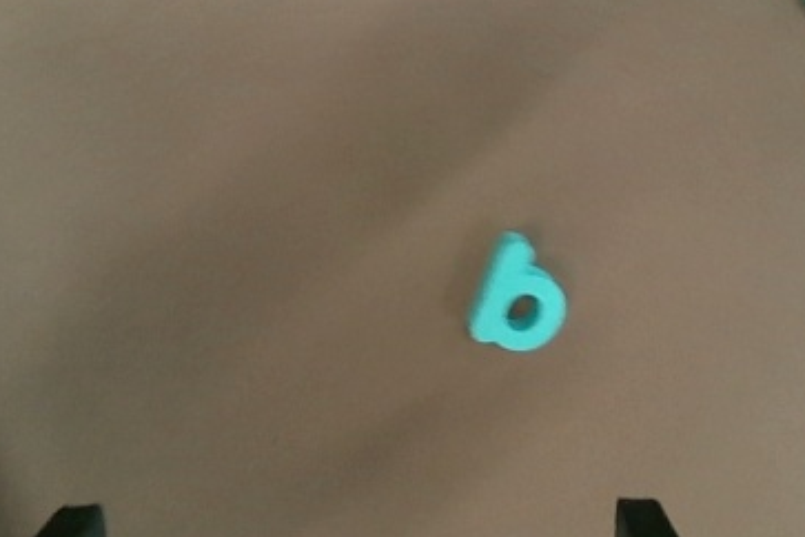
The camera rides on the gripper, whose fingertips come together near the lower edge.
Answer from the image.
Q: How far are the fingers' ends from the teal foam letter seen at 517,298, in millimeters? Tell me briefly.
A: 98 millimetres in a straight line.
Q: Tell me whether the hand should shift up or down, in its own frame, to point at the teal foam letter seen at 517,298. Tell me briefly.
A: Move the gripper up.
